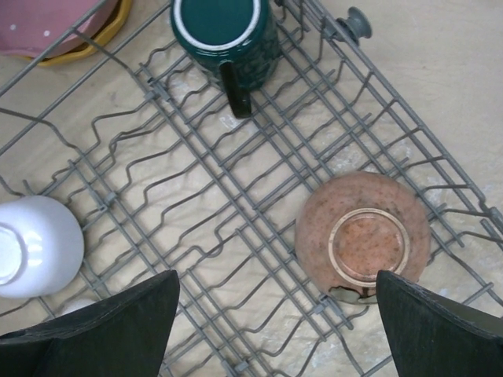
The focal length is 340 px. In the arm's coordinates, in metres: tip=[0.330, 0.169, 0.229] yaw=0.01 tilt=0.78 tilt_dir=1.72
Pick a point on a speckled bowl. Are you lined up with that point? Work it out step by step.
Speckled bowl: at (20, 25)
Spot straight below the gripper: (300, 238)
Gap right in the image ≈ -0.298 m
Gap up in the image ≈ 0.222 m
Image right, in the arm's axes = (cos(yaw), sin(yaw)) = (cos(0.01), sin(0.01)) = (1.000, 0.010)
Image up, in the arm's axes = (-sin(yaw), cos(yaw)) = (-0.010, 1.000)
Move = gap right × image right + gap up × image up = -0.298 × (1.000, 0.010) + 0.222 × (-0.010, 1.000) = (-0.300, 0.219) m
Goal = tip + move = (0.330, 0.169) + (-0.300, 0.219) = (0.030, 0.388) m
Length of the move = √((-0.300)² + 0.219²) = 0.371 m
Lined up (within 0.02 m)? 0.371 ≥ 0.02, so no
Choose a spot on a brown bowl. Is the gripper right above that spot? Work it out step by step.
Brown bowl: at (362, 232)
Spot straight below the gripper: (300, 238)
Gap right in the image ≈ 0.053 m
Gap up in the image ≈ 0.007 m
Image right, in the arm's axes = (cos(yaw), sin(yaw)) = (cos(0.01), sin(0.01)) = (1.000, 0.010)
Image up, in the arm's axes = (-sin(yaw), cos(yaw)) = (-0.010, 1.000)
Move = gap right × image right + gap up × image up = 0.053 × (1.000, 0.010) + 0.007 × (-0.010, 1.000) = (0.053, 0.008) m
Goal = tip + move = (0.330, 0.169) + (0.053, 0.008) = (0.383, 0.177) m
Length of the move = √(0.053² + 0.008²) = 0.054 m
Lined up (within 0.02 m)? 0.054 ≥ 0.02, so no
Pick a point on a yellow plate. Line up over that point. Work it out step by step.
Yellow plate: at (117, 20)
Spot straight below the gripper: (300, 238)
Gap right in the image ≈ -0.193 m
Gap up in the image ≈ 0.226 m
Image right, in the arm's axes = (cos(yaw), sin(yaw)) = (cos(0.01), sin(0.01)) = (1.000, 0.010)
Image up, in the arm's axes = (-sin(yaw), cos(yaw)) = (-0.010, 1.000)
Move = gap right × image right + gap up × image up = -0.193 × (1.000, 0.010) + 0.226 × (-0.010, 1.000) = (-0.195, 0.224) m
Goal = tip + move = (0.330, 0.169) + (-0.195, 0.224) = (0.135, 0.393) m
Length of the move = √((-0.195)² + 0.224²) = 0.297 m
Lined up before the move (within 0.02 m)? 0.297 ≥ 0.02, so no
